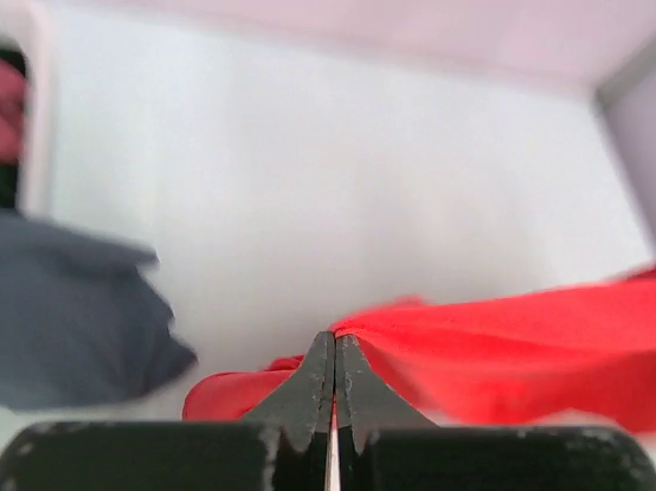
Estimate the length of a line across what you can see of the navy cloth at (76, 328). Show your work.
True size ≈ 14.4 cm
Endpoints: (76, 233), (76, 406)
Apparent size = 406 - 233 = 173 px
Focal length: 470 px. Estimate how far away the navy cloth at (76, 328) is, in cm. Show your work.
Distance from the camera = focal length × true size / apparent size = 470 × 14.4 / 173 = 39.1 cm
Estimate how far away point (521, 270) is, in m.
0.637
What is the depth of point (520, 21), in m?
0.728
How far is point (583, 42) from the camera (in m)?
0.792
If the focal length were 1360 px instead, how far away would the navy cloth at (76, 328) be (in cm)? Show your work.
Distance from the camera = focal length × true size / apparent size = 1360 × 14.4 / 173 = 113.2 cm
